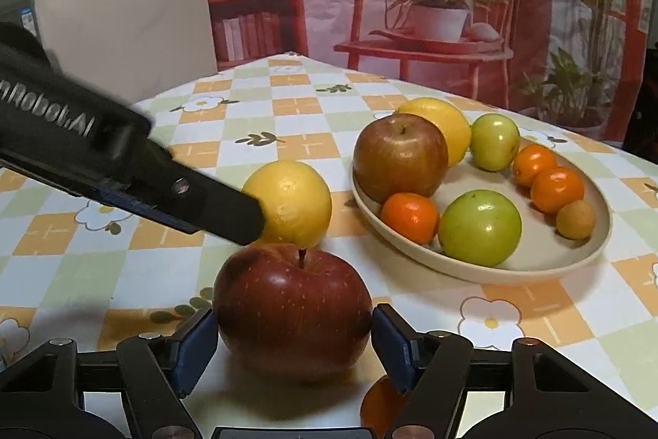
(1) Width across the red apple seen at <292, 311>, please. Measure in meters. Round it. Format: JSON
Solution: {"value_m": 0.06}
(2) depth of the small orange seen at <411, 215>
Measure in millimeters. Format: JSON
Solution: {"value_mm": 234}
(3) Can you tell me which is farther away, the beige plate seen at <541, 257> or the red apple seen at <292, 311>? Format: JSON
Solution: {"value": "beige plate"}
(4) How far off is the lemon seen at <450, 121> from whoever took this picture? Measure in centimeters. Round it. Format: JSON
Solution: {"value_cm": 29}
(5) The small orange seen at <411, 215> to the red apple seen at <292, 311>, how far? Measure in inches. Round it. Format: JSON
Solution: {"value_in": 5}
